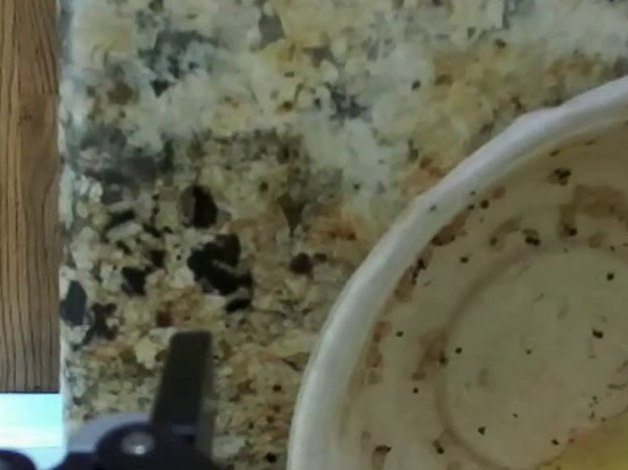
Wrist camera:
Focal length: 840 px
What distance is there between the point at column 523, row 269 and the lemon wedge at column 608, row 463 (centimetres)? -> 7.6
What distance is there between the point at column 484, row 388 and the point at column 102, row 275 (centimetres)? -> 13.2
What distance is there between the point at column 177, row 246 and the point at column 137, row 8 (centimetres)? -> 6.7
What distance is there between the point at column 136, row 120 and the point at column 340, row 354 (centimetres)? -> 8.9
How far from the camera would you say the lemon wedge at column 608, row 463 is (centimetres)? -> 28.6
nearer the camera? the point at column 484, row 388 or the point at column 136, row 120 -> point at column 136, row 120
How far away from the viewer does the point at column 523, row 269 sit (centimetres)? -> 27.3
